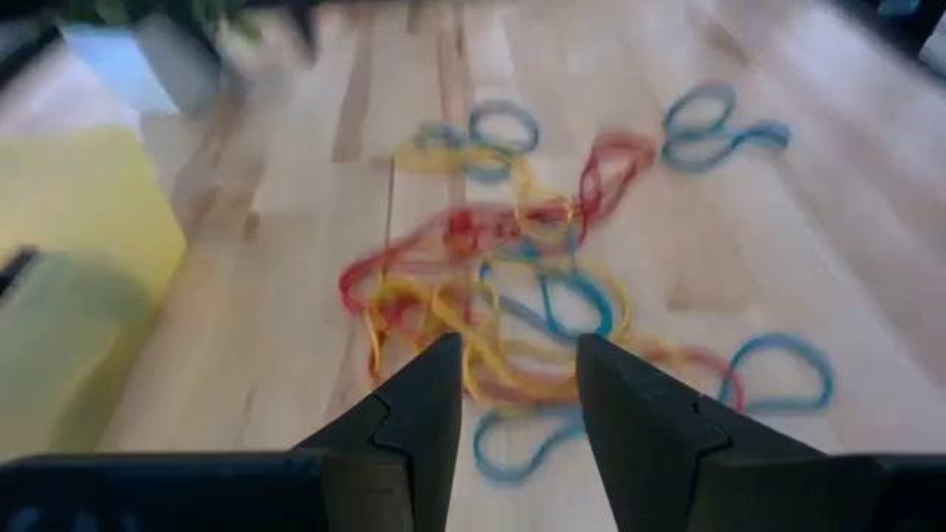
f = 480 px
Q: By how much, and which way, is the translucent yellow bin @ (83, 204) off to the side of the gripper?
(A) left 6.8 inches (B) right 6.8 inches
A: A
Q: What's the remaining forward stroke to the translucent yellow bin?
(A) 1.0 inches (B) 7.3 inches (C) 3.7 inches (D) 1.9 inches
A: C
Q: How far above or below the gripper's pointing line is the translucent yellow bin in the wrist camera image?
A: Up 0.6 inches
